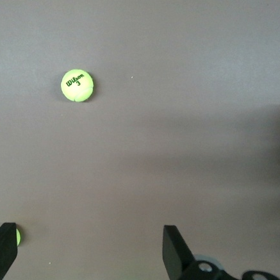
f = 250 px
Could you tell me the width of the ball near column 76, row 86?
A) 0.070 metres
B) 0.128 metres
A
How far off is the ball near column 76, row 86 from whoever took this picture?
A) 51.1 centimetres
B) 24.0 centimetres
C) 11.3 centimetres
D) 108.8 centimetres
A
